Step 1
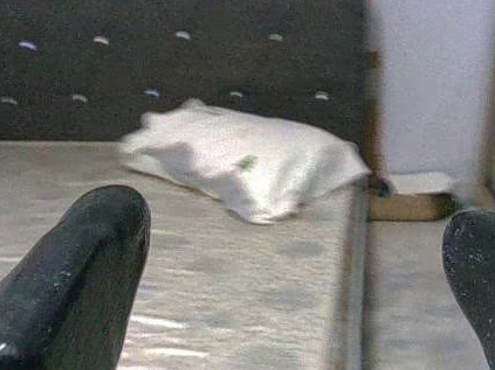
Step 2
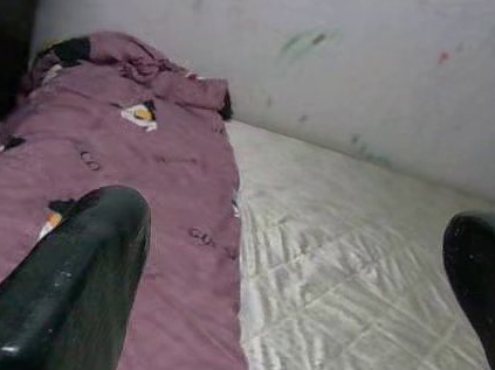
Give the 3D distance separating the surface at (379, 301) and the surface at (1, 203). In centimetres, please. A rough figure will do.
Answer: About 63 centimeters
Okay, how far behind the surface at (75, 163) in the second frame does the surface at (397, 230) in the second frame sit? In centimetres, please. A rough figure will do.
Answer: About 28 centimeters
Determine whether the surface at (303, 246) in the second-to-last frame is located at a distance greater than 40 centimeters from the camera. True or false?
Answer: True
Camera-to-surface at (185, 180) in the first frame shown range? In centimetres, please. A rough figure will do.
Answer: About 122 centimeters
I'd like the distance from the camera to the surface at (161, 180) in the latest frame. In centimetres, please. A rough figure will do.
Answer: About 89 centimeters
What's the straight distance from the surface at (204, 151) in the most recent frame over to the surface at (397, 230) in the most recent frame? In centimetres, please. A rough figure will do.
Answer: About 49 centimeters
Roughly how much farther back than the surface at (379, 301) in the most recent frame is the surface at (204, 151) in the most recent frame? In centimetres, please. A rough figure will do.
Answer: About 21 centimeters
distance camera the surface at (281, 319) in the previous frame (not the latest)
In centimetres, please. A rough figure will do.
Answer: About 72 centimeters
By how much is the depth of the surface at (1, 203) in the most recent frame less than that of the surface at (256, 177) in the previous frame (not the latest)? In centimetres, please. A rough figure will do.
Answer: 33 centimeters
